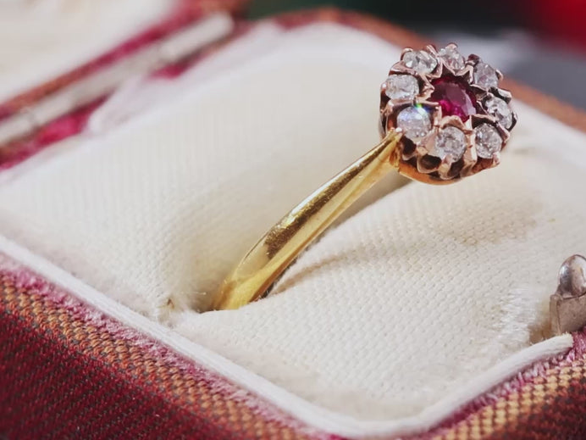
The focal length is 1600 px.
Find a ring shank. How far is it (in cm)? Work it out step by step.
Position in the image: (303, 226)
Endpoints: (213, 308), (398, 136)
Size in the image = √((398 − 213)² + (308 − 136)²) = 253 px
True size ≈ 1.5 cm
Distance = focal length × true size / size in the image = 1600 × 1.5 / 253 = 9.5 cm
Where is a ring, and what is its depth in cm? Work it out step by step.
Position in the image: (414, 143)
Endpoints: (213, 303), (495, 69)
Size in the image = √((495 − 213)² + (303 − 69)²) = 366 px
True size ≈ 2.1 cm
Distance = focal length × true size / size in the image = 1600 × 2.1 / 366 = 9.2 cm
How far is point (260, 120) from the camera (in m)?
0.105
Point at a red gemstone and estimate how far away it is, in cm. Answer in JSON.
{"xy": [454, 97], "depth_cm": 9.3}
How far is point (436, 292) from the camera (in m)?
0.090
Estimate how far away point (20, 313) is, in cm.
9.1
